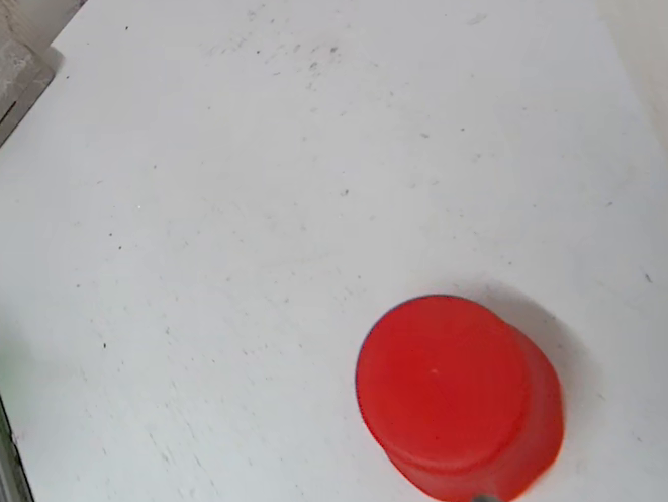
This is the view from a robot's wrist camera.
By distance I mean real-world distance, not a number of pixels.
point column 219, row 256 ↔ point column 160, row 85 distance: 6 in
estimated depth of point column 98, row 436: 15 in
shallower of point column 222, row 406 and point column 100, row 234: Point column 222, row 406
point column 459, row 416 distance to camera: 11 in
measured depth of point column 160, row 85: 19 in
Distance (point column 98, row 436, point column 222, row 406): 3 in
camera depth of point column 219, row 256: 16 in
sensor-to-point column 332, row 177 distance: 15 in
